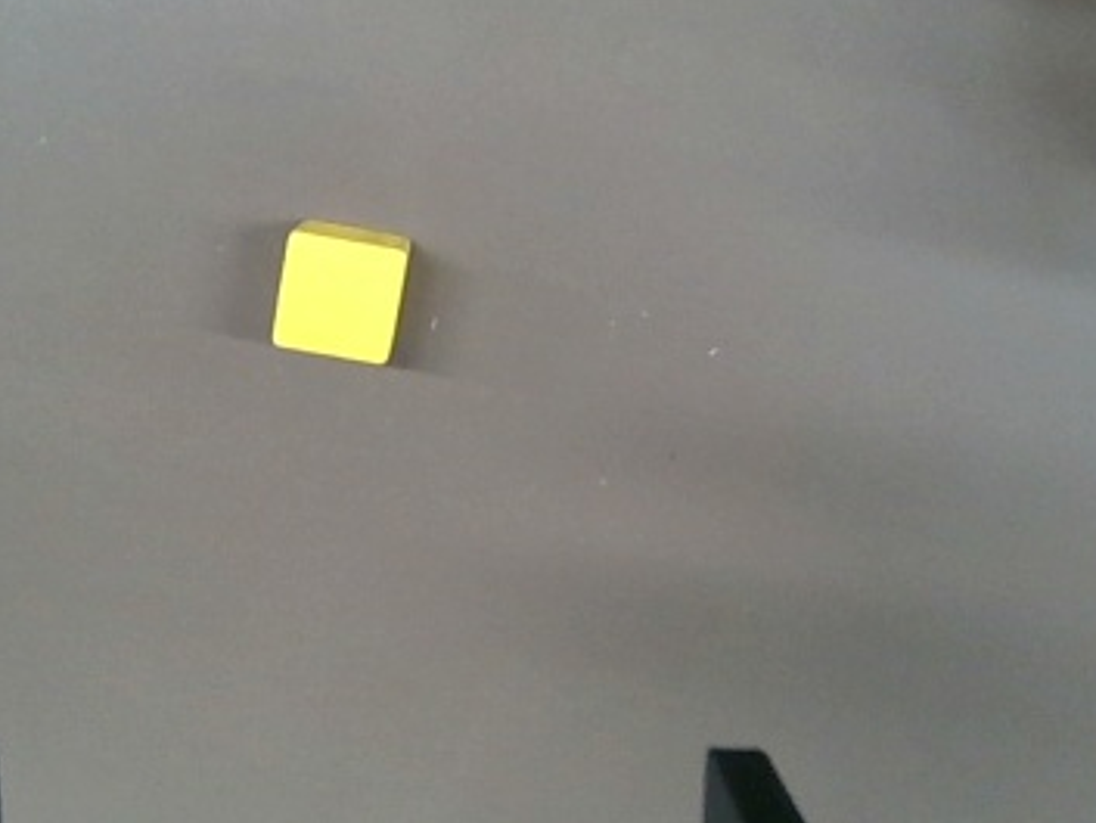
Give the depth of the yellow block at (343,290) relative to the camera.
50.1 centimetres
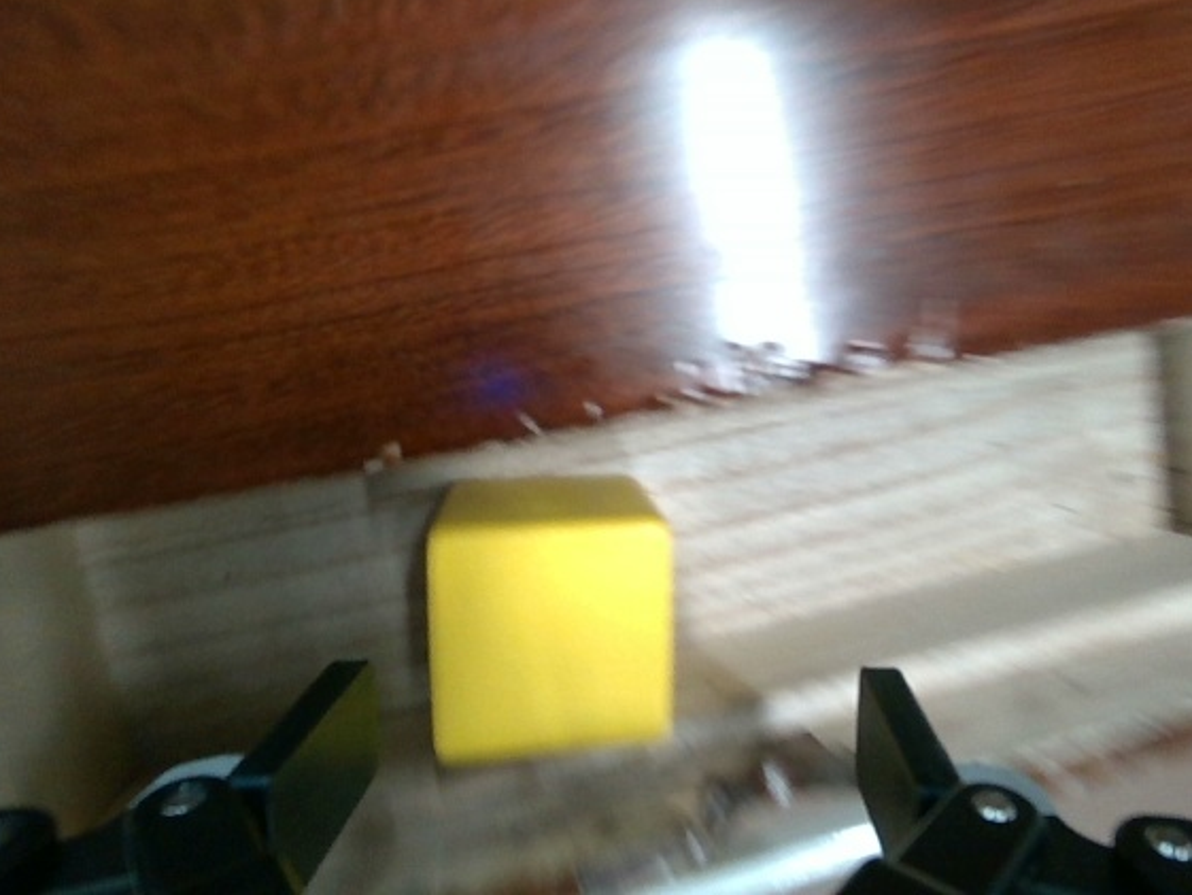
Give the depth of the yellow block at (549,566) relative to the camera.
16.6 centimetres
